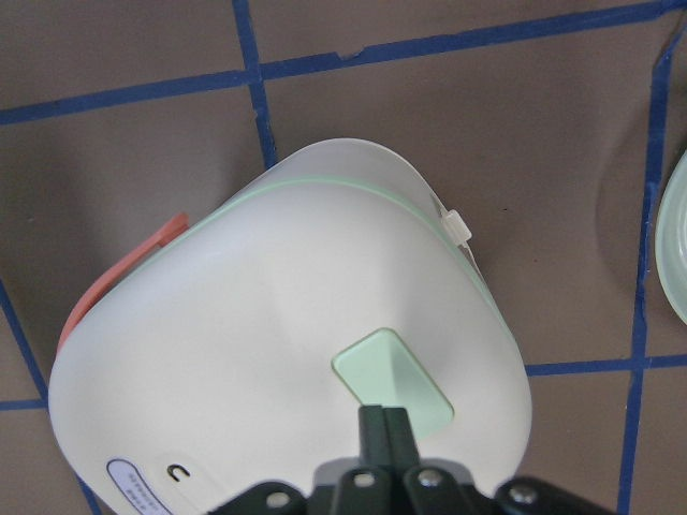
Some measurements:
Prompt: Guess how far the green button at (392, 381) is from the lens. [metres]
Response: 0.170

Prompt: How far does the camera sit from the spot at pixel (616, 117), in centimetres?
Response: 30.2

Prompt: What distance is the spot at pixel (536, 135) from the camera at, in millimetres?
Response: 311

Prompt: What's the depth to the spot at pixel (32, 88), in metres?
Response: 0.330

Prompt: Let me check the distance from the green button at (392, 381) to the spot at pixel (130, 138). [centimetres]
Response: 26.3

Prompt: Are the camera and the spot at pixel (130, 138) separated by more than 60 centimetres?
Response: No

